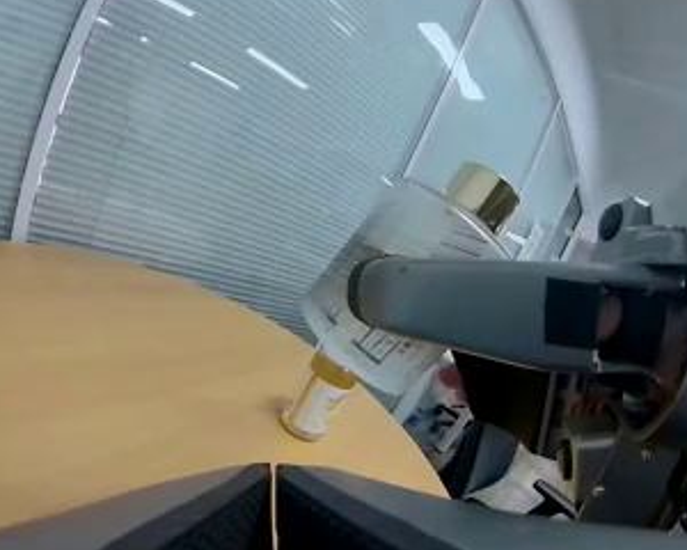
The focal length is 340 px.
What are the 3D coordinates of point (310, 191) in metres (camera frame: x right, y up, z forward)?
(-0.098, 0.260, 1.060)

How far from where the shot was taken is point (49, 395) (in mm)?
279

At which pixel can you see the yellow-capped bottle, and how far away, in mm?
(321, 393), 449 mm

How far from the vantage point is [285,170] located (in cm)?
97.1

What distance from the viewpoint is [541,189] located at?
2.331 meters

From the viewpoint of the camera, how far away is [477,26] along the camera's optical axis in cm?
124.4

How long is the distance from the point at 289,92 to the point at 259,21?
0.198 m

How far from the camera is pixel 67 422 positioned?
26.5cm

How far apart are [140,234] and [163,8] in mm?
532

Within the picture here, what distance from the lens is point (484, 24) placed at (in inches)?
49.78

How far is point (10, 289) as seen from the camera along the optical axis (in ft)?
1.284

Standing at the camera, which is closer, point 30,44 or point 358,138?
point 30,44

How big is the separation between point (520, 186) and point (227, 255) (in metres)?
1.881

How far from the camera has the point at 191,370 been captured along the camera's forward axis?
0.478m

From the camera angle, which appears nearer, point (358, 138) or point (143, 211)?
point (143, 211)

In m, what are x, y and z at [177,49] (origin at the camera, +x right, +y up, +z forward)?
(-0.346, 0.515, 0.644)

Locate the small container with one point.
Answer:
(424,241)

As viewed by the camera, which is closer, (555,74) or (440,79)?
(440,79)

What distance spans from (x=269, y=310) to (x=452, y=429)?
5.888 feet
